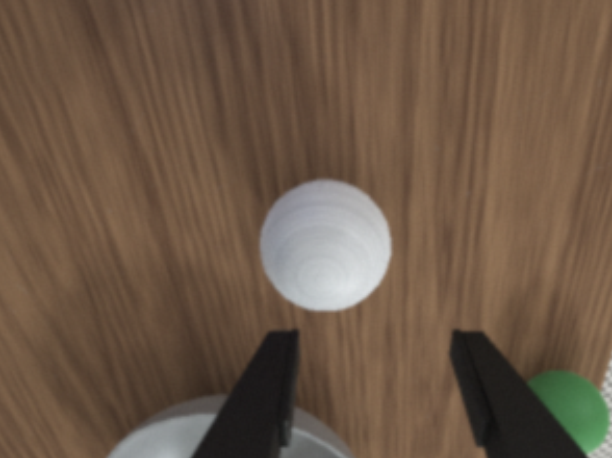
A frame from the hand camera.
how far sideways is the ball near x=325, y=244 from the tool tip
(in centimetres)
Measured left/right from the fingertips, the ball near x=325, y=244 sits 1.7 centimetres left.

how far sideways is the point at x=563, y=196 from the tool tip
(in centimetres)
Measured left/right from the fingertips, the point at x=563, y=196 sits 11.8 centimetres right.

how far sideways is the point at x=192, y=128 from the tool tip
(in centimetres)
Measured left/right from the fingertips, the point at x=192, y=128 sits 9.0 centimetres left.

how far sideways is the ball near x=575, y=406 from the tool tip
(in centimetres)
Measured left/right from the fingertips, the ball near x=575, y=406 sits 13.7 centimetres right.

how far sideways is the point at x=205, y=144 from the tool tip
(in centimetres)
Measured left/right from the fingertips, the point at x=205, y=144 sits 8.5 centimetres left.

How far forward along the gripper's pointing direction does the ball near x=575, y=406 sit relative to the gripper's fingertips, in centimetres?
Ignoring sideways offset, the ball near x=575, y=406 is ahead of the fingertips along the gripper's axis by 9.8 centimetres.

